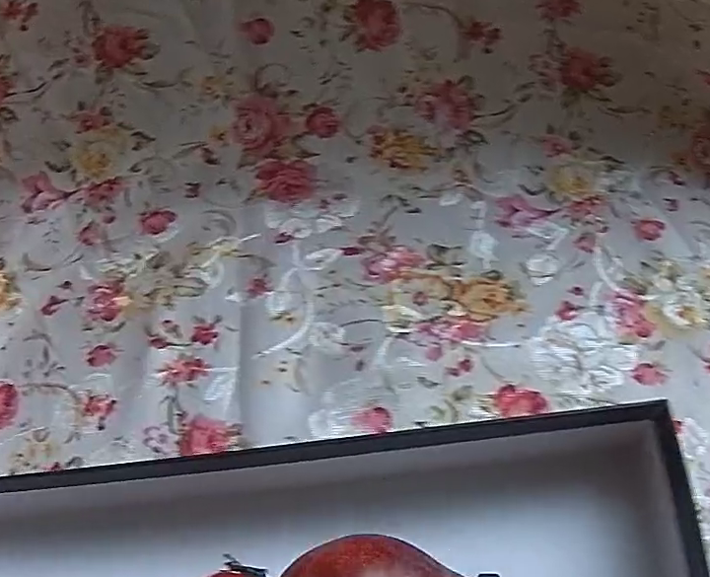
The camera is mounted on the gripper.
camera-nearest of the spot at (274,166) and the spot at (244,541): the spot at (244,541)
closer one (the spot at (62,153), the spot at (539,554)): the spot at (539,554)
depth of the spot at (43,288): 338mm
range to the spot at (620,210): 337mm
the spot at (303,32) observed depth: 331mm
Euclidean distance the spot at (620,210) to the spot at (62,153): 273mm
